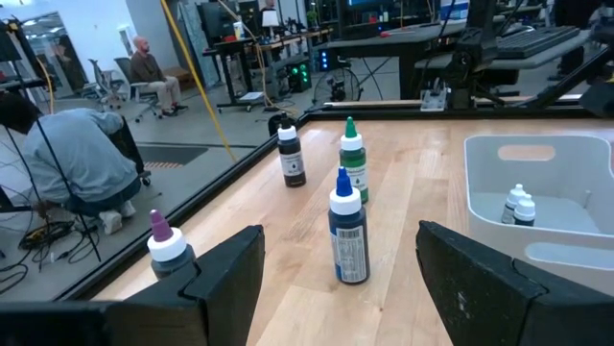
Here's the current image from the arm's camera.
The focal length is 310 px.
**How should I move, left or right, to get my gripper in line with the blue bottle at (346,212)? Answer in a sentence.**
The blue bottle at (346,212) is positioned to the gripper's right.

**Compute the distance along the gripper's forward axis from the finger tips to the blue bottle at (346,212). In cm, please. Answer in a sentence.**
The fingertips would draw level with the blue bottle at (346,212) after a forward move of 14.9 centimetres.

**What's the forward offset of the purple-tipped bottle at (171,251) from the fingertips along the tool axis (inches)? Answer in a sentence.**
Counting only the direction the gripper points, the purple-tipped bottle at (171,251) is ahead of the jaw tips by 4.6 inches.

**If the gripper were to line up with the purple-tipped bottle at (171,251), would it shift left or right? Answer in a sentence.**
Relative to the gripper, the purple-tipped bottle at (171,251) is on the left.

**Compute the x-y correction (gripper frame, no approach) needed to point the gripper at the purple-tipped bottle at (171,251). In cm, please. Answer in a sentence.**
The gripper should go 12.3 centimetres to the left and 8.7 centimetres down.

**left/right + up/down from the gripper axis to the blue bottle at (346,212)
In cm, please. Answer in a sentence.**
It's 2.2 centimetres to the right and 6.7 centimetres down in the gripper's frame.

